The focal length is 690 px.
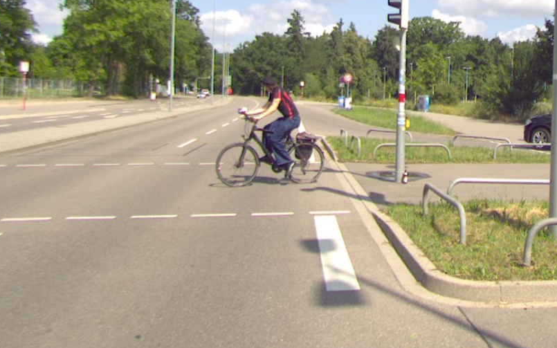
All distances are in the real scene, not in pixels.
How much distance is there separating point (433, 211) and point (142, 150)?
40.6ft

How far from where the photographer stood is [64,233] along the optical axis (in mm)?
7792

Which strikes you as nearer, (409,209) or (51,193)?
(409,209)

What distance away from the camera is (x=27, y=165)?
15198 millimetres

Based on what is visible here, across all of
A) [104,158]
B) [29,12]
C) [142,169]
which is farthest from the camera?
[29,12]

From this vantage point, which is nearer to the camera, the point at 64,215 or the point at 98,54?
the point at 64,215

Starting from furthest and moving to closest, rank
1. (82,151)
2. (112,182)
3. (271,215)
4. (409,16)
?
(82,151) > (112,182) > (409,16) > (271,215)

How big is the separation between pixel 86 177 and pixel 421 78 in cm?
6035

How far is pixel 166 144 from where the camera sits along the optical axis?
20.6 m

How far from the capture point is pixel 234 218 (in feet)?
27.8

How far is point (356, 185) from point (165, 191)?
9.50 feet

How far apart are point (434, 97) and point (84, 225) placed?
55.9m

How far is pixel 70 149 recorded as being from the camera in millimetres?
18955

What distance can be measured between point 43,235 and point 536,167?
32.5 feet

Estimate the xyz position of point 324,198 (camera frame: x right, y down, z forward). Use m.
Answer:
(0.67, 0.33, 9.89)

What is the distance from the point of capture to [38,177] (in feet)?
42.7

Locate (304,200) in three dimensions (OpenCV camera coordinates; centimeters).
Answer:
(38, 35, 980)

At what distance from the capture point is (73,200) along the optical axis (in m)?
10.2

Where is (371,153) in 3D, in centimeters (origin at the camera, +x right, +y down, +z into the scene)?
(219, -43, 1605)

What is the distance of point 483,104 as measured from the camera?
44.5m

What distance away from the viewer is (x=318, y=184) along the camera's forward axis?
11.4m

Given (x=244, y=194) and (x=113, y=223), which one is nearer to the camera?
(x=113, y=223)

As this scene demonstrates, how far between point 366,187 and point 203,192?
8.05 feet
